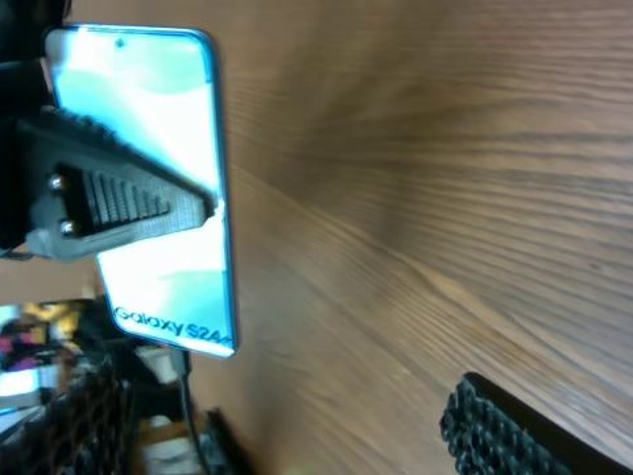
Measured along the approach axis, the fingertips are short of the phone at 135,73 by 9.7 centimeters.
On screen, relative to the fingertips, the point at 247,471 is lower.
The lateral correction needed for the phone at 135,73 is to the left.
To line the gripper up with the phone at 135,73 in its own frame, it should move 6.2 centimeters to the left and 6.0 centimeters up.
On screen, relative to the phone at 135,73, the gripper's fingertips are lower.
